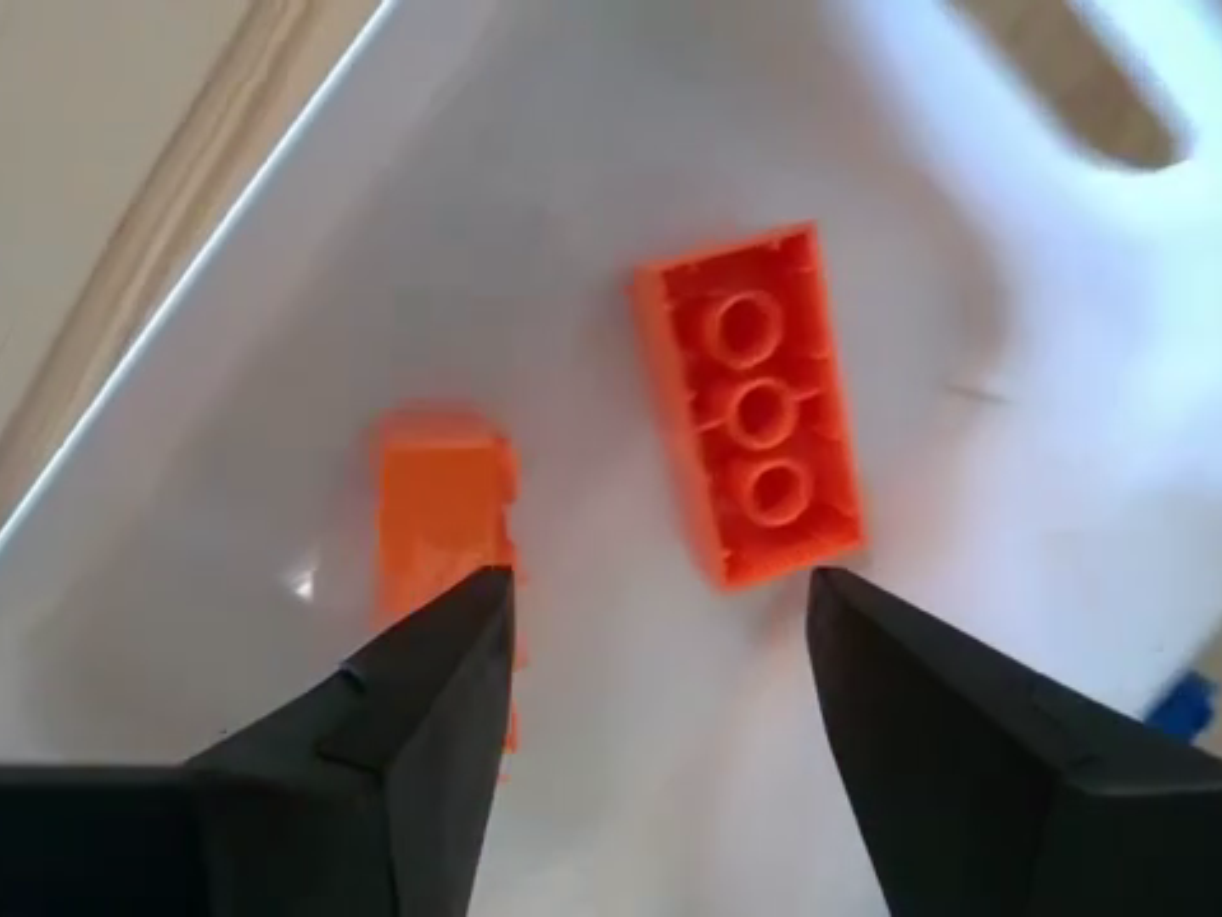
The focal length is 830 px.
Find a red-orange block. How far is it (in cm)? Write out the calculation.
Pixel: (731, 301)
Edge pixels: (720, 247), (796, 567)
Size in the image = sqrt((796 - 720)**2 + (567 - 247)**2) = 329 px
True size ~ 6.3 cm
Depth = focal length * true size / size in the image = 830 * 6.3 / 329 = 15.9 cm
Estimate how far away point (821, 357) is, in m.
0.154
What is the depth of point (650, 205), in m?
0.160
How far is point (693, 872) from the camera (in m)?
0.205
